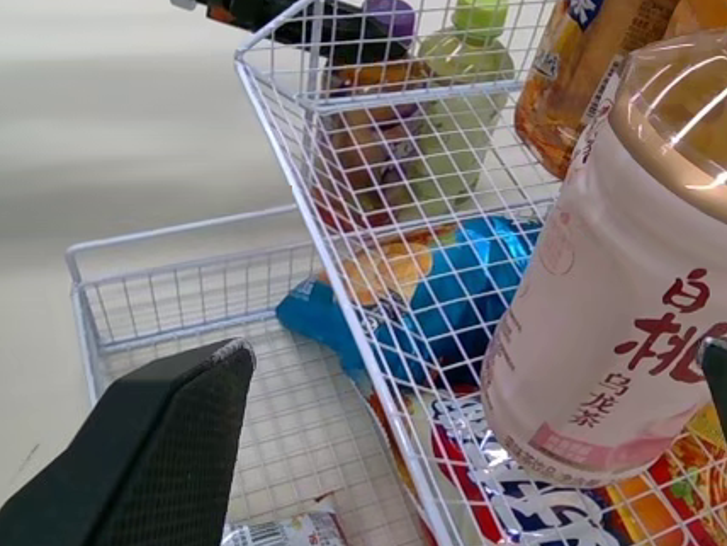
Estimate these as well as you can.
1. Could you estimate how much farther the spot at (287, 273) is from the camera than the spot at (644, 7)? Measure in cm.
18.3
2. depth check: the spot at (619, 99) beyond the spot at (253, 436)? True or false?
False
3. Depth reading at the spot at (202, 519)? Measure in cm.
7.9
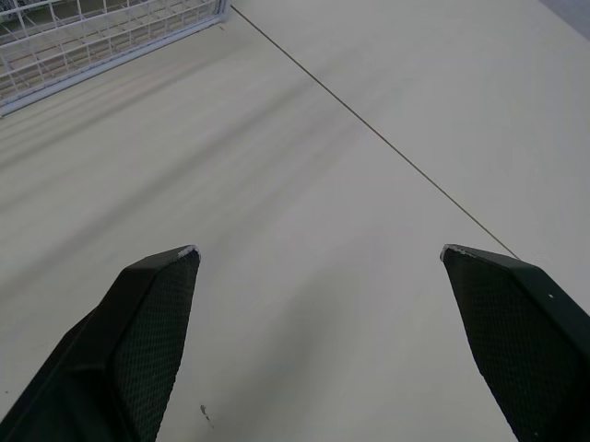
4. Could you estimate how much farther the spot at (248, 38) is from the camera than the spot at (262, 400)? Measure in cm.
11.5
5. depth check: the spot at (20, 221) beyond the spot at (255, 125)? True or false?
False
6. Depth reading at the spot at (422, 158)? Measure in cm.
26.3
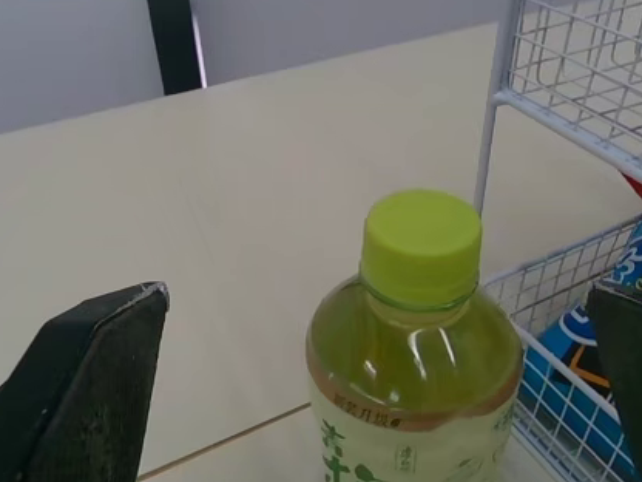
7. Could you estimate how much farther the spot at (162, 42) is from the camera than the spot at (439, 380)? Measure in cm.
52.8
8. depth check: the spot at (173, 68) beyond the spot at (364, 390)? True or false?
True
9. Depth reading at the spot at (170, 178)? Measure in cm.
47.5
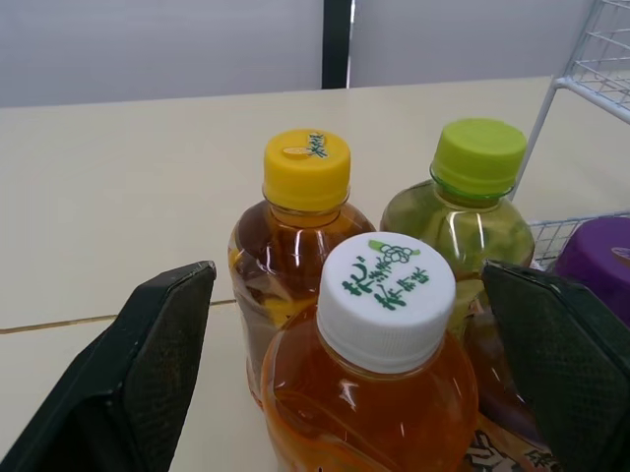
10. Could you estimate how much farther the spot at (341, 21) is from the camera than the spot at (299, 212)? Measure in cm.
51.5
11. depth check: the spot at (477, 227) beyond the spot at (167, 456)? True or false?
True
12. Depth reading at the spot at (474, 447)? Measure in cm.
12.4
